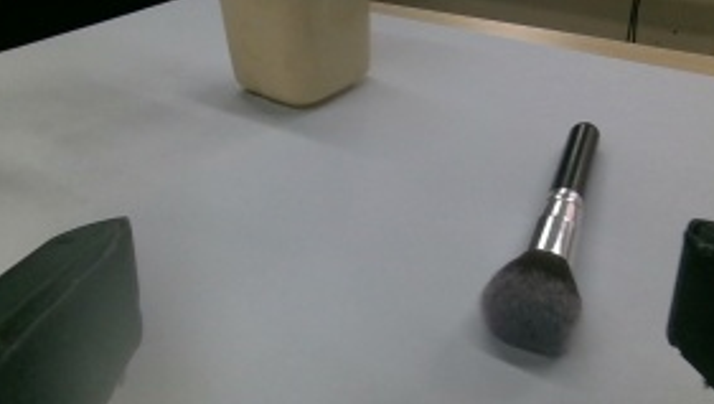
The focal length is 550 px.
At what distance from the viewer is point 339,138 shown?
1.116 ft

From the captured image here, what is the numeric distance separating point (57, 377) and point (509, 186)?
0.250m

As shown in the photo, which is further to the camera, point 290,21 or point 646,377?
point 290,21

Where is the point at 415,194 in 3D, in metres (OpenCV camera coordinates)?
(0.030, -0.004, 0.285)

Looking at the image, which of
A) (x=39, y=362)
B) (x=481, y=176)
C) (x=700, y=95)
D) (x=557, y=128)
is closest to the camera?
(x=39, y=362)

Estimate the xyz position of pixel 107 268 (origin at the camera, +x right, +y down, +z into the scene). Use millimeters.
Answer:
(-35, 9, 78)

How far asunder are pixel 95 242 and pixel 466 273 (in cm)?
18.0

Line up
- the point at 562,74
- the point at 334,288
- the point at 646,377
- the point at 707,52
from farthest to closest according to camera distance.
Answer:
1. the point at 707,52
2. the point at 562,74
3. the point at 334,288
4. the point at 646,377

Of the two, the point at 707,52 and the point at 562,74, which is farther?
the point at 707,52

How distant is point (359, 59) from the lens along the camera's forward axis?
388 millimetres

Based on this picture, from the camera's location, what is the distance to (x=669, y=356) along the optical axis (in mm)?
194

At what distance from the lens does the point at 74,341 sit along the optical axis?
0.229ft

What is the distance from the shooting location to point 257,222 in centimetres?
27.4

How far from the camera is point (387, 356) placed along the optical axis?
0.201 metres

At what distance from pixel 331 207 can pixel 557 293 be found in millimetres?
126

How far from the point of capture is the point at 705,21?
128.6 centimetres

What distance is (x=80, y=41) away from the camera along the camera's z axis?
0.540m

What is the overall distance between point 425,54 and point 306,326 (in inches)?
11.80

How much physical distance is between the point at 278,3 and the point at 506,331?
236 mm

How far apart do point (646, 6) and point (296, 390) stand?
57.26 inches

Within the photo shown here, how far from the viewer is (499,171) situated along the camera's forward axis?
299 mm

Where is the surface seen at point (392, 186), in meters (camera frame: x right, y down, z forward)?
(0.019, -0.008, 0.293)

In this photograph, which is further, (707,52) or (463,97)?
(707,52)
